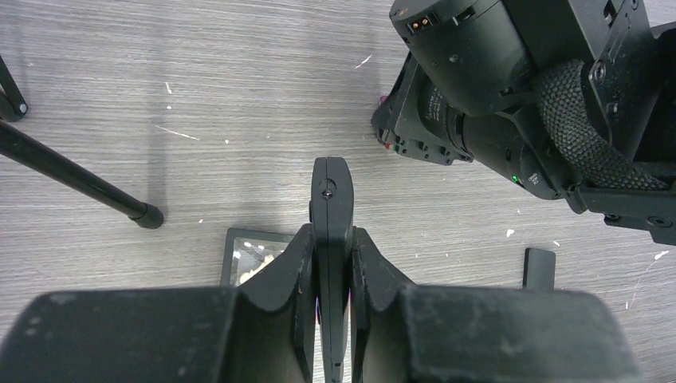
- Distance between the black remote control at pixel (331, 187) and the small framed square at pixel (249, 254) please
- About 19.4 cm.
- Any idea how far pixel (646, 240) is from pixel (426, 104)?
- About 40.4 cm.
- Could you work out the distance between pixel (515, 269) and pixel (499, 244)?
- About 3.3 cm.
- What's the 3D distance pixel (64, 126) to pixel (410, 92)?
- About 27.2 cm.
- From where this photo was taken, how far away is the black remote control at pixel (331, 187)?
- About 11.4 cm.
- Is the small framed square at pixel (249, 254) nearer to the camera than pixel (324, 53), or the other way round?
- The small framed square at pixel (249, 254).
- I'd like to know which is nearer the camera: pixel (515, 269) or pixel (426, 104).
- Pixel (426, 104).
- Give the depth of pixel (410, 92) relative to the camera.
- About 23.5 cm.
